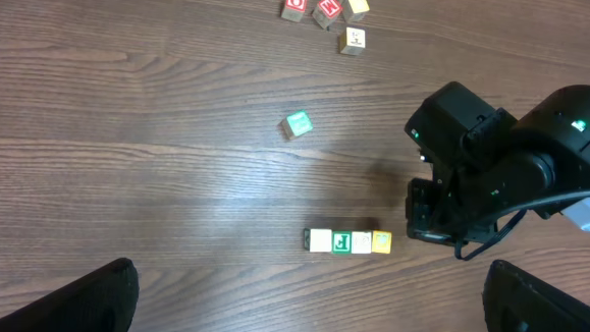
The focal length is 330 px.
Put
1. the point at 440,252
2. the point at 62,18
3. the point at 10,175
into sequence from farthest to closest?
the point at 440,252
the point at 62,18
the point at 10,175

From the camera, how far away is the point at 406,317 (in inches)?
19.65

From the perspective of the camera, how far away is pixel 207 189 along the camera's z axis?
17.58 inches

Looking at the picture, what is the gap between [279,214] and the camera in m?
0.47

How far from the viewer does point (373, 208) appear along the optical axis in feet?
1.66

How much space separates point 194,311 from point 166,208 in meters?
0.14

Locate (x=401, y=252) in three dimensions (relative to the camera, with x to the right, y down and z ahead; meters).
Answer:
(0.167, 0.134, 0.511)

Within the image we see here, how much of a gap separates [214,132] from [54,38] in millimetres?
228

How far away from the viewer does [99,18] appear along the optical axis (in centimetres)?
43.8

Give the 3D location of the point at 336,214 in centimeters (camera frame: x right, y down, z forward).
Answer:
(6.2, 7.1, 49.0)

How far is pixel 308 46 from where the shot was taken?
512 millimetres

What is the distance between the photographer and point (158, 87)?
44.6 cm

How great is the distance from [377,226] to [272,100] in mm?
248

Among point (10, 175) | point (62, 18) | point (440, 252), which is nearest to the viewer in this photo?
point (10, 175)

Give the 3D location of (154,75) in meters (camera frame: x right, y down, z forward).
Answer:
(-0.188, -0.121, 0.447)

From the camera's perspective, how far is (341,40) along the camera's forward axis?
1.682 feet

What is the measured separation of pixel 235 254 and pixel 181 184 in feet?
0.38

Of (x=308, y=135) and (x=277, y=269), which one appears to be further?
(x=308, y=135)

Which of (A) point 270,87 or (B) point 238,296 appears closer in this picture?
(B) point 238,296

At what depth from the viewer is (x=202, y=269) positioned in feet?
1.42

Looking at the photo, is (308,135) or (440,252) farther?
(440,252)

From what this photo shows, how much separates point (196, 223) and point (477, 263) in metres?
0.46
